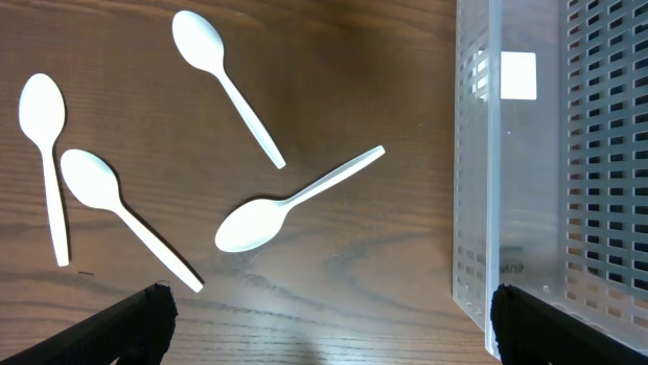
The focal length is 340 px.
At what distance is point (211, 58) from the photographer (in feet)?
1.003

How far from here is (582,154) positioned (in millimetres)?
296

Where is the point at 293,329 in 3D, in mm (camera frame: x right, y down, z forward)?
(-28, 132, 304)

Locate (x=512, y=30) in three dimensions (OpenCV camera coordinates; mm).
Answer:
(180, -144, 318)

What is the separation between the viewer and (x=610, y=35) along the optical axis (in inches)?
10.66

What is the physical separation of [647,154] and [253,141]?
0.308m

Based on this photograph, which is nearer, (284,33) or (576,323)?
(576,323)

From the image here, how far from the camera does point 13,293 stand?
29.4 cm

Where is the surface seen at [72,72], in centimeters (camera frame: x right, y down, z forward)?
(-22.2, -9.7, 30.1)

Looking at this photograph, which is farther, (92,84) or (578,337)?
(92,84)

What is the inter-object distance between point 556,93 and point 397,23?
16.7cm

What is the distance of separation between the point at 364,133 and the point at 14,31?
1.050ft

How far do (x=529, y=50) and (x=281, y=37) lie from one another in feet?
0.771

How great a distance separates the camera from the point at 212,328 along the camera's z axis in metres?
0.301

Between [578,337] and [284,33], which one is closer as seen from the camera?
[578,337]

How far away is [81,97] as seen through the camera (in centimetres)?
30.1

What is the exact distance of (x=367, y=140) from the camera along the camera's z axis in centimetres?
31.1

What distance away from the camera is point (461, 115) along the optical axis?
11.75 inches

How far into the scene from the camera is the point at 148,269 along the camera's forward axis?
11.80 inches

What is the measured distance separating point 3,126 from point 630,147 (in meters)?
0.515

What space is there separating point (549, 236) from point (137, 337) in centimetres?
34.9
